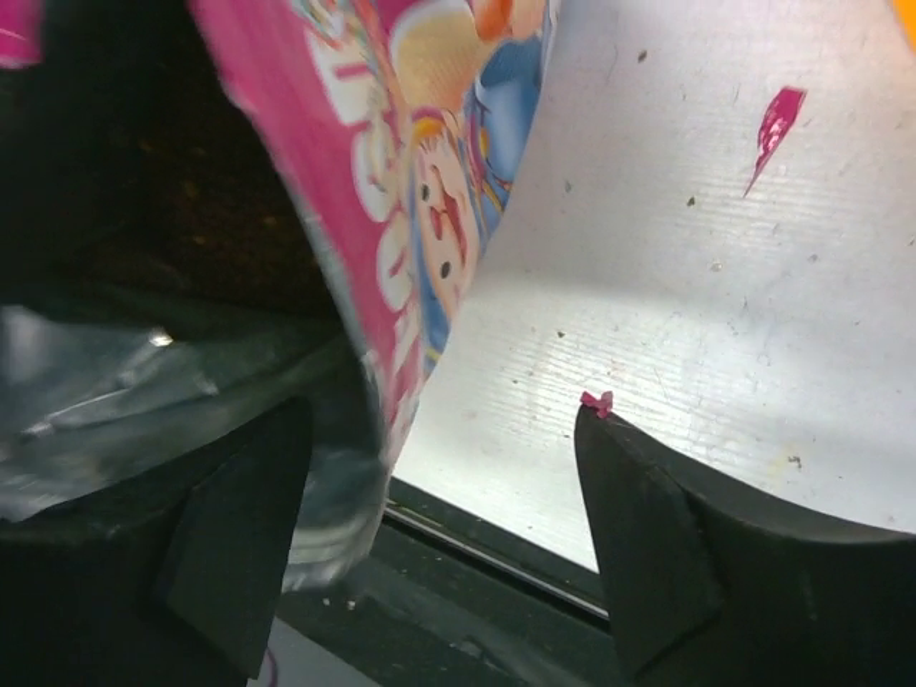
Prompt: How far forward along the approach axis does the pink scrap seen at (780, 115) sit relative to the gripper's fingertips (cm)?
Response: Approx. 17.8 cm

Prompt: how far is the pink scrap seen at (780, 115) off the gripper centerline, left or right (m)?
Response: Right 0.162 m

